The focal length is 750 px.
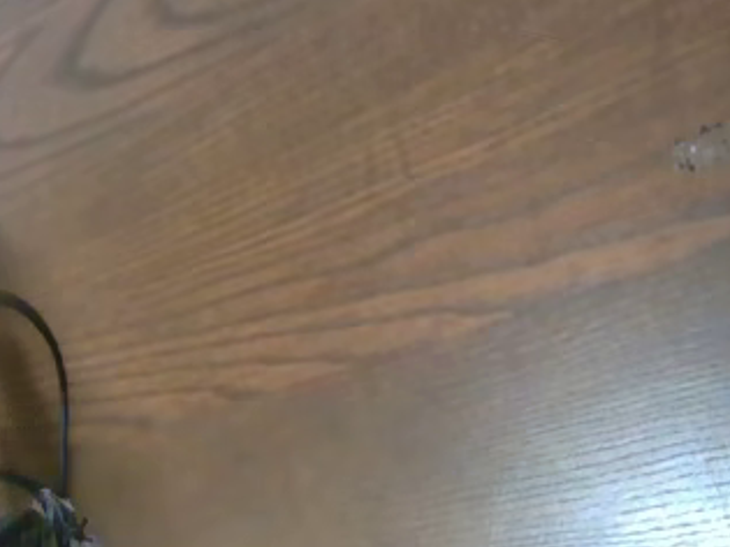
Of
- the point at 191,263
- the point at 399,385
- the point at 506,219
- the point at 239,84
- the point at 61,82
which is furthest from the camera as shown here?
the point at 61,82

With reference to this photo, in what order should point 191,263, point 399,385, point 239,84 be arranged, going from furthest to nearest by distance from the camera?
point 191,263
point 239,84
point 399,385

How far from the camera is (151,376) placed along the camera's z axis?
1.682 ft

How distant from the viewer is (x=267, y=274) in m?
0.453

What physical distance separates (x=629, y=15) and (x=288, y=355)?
26.1 centimetres

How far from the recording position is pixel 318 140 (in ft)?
1.392

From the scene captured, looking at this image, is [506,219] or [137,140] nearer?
[506,219]

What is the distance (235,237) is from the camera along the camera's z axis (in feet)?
1.516

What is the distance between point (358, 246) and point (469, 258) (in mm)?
67

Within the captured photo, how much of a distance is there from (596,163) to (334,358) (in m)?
0.183

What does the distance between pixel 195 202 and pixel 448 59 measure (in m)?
0.186

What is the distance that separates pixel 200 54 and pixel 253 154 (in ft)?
0.233

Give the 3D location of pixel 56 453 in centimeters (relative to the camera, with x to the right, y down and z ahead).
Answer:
(-23.0, 13.5, 57.2)

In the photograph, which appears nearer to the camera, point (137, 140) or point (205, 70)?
point (205, 70)

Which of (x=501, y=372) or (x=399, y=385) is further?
(x=399, y=385)

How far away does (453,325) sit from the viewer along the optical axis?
1.296 ft

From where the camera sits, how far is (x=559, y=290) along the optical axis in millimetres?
364

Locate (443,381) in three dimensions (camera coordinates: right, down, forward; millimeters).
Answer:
(43, 58, 401)

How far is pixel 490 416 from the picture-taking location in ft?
1.278

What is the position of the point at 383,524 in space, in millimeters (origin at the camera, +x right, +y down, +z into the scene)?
(11, 145, 430)

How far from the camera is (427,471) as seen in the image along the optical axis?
41.2 centimetres

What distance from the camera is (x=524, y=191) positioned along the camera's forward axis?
367 millimetres

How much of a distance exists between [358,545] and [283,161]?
0.753ft
